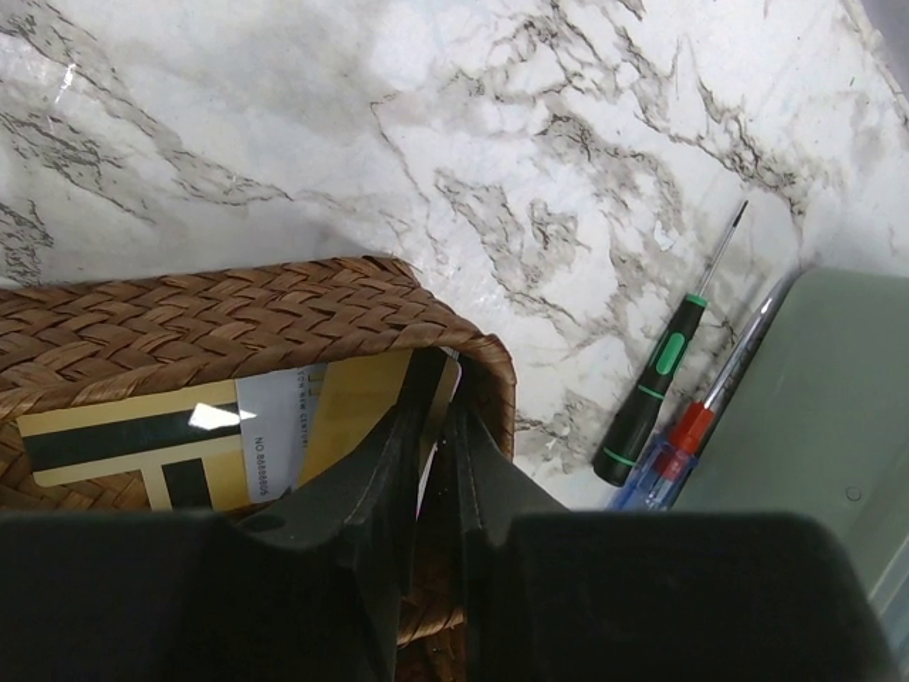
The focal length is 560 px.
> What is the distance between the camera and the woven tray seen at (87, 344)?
Estimated at 0.125 m.
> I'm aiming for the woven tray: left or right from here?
My answer: left.
